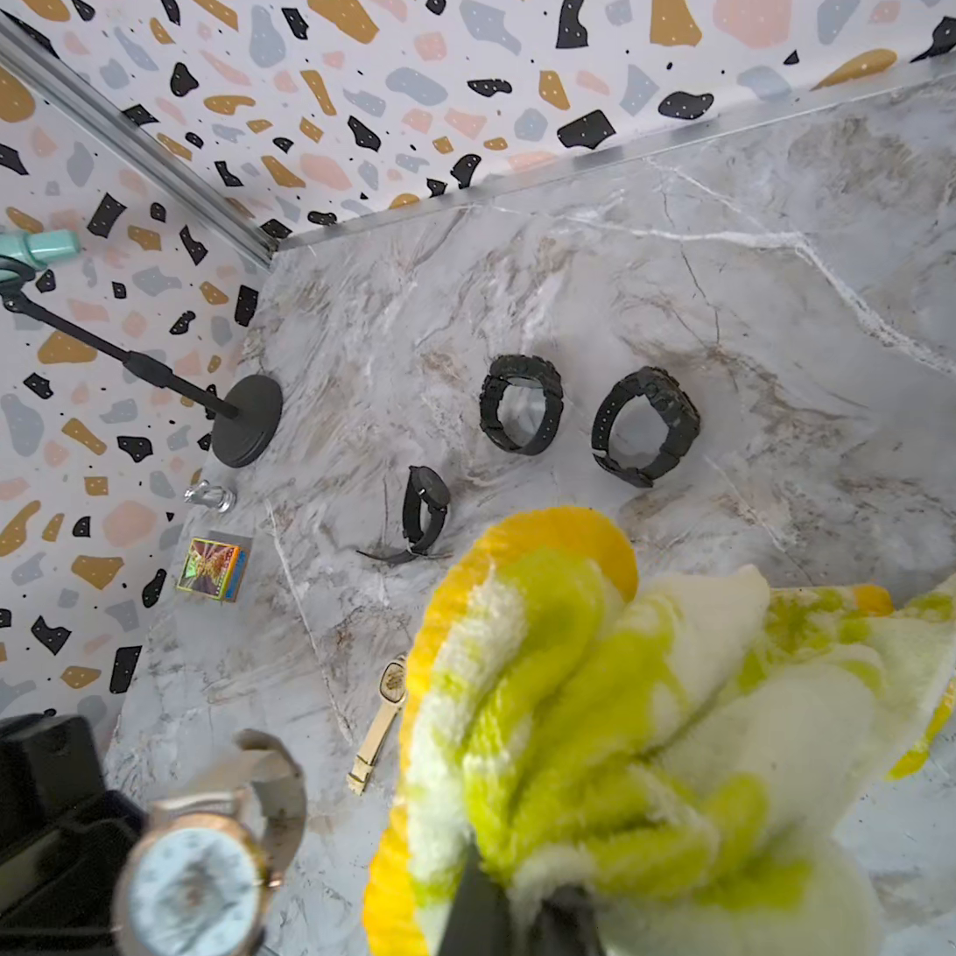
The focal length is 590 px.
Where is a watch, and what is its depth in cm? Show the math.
Pixel: (202, 869)
Edge pixels: (137, 841), (277, 888)
Apparent span = sqrt((277 - 137)^2 + (888 - 841)^2) = 148 px
Actual span ≈ 3.1 cm
Distance from the camera = focal length * actual span / apparent span = 590 * 3.1 / 148 = 12.4 cm
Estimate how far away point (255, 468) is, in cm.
71.0
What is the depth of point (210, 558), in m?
0.677
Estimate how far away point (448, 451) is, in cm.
56.1
